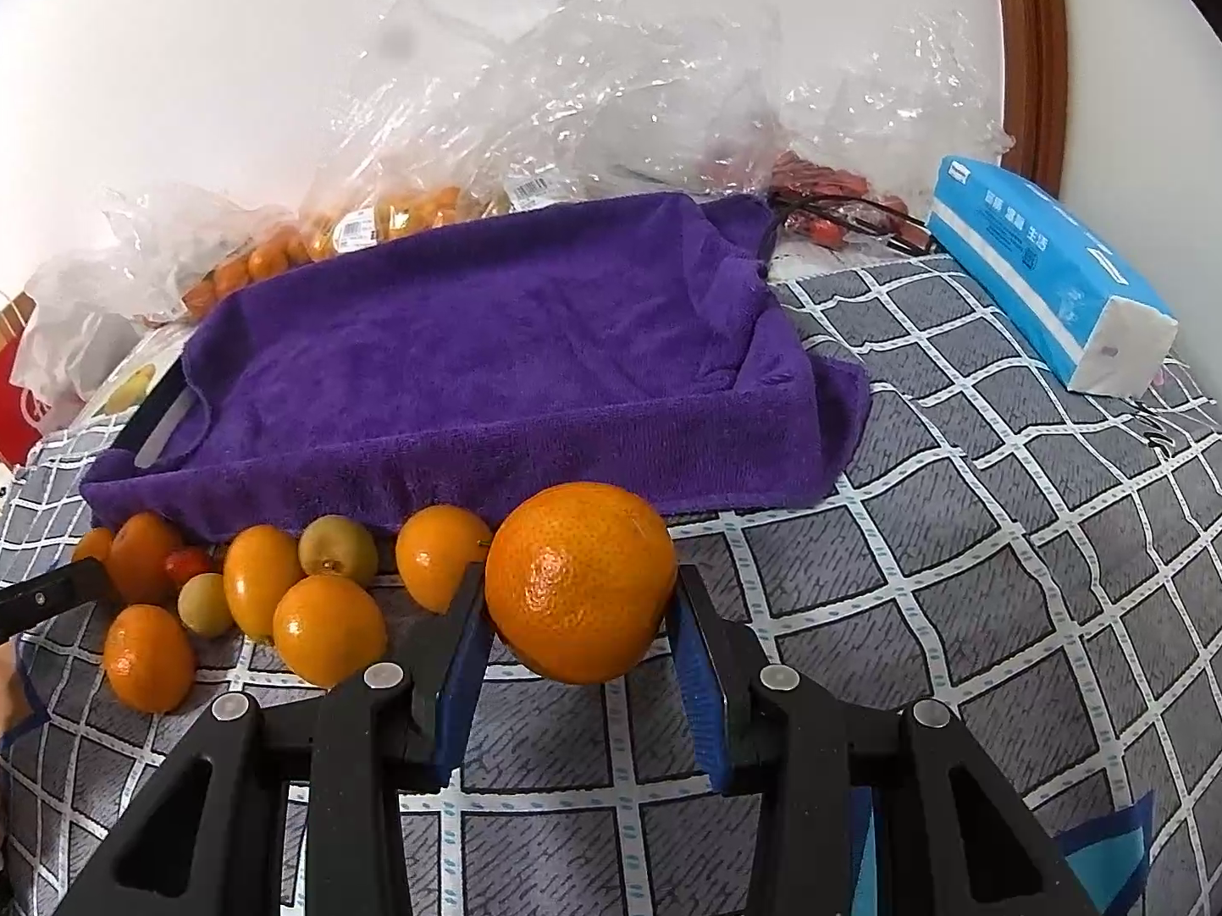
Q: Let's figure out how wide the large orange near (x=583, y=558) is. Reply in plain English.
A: About 3.6 cm across.
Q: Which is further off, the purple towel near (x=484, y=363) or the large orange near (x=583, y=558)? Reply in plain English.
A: The purple towel sits farther back.
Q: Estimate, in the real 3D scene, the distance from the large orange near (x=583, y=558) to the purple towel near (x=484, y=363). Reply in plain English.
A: Just about 16.3 cm.
